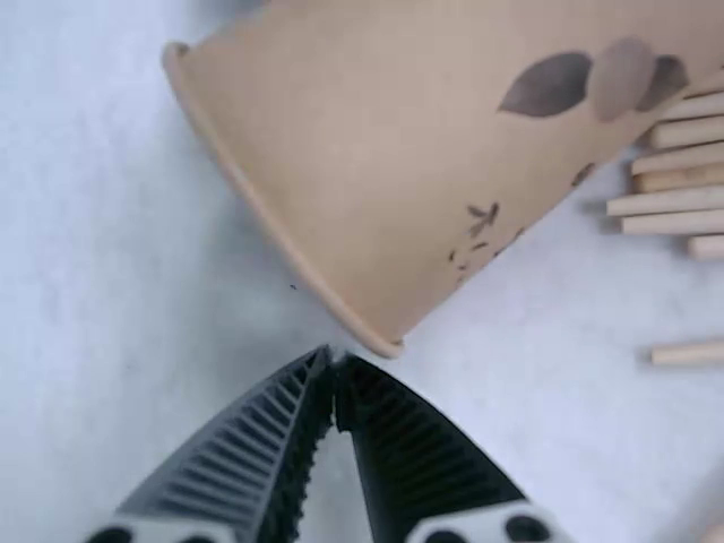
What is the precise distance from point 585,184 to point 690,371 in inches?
1.85

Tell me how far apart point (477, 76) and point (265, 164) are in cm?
3.4

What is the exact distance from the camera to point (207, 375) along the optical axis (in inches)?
5.56

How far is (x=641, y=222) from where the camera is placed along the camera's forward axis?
110mm

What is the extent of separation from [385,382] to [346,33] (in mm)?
71

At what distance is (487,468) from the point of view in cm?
8.9

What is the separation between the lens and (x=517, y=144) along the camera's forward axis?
8.2 centimetres

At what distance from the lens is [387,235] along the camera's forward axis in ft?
0.27

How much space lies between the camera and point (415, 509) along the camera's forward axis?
0.08m

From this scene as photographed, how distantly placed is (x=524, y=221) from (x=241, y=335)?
3.19 inches

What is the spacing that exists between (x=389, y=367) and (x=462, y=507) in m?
0.05

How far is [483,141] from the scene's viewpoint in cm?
8.0

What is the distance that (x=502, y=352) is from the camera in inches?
4.84

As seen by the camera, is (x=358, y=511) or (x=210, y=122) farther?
(x=358, y=511)

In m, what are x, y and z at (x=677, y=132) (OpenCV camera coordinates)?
(0.069, -0.028, 0.108)

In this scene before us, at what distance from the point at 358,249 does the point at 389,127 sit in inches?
0.76

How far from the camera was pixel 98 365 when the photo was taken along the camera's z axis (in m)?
0.15

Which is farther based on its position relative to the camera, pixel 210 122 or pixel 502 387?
pixel 502 387

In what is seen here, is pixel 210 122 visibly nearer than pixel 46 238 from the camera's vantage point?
Yes

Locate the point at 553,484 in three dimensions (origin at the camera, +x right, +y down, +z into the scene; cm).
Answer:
(4.7, 5.1, 11.9)

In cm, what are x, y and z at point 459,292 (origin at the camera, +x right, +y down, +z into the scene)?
(2.7, 0.7, 12.6)
